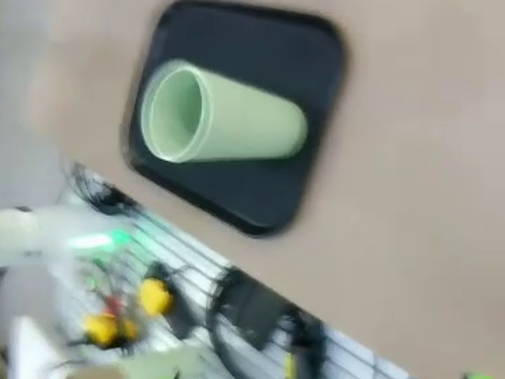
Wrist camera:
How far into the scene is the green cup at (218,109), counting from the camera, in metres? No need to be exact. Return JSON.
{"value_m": 0.41}
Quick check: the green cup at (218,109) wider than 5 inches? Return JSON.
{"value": false}
